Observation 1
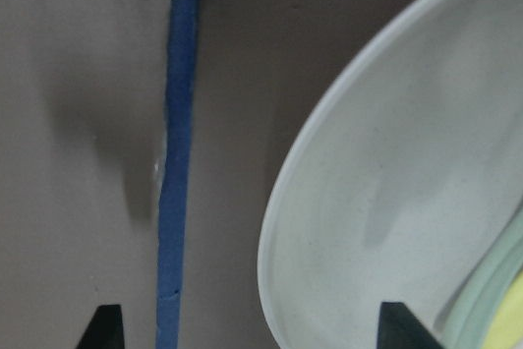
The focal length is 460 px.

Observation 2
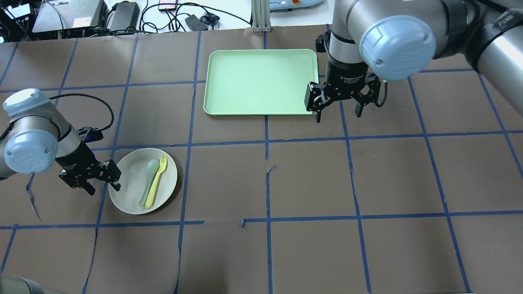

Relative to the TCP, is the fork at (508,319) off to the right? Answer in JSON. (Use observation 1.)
{"answer": true}

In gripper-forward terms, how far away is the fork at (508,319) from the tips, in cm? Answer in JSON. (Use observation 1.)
{"answer_cm": 3.3}

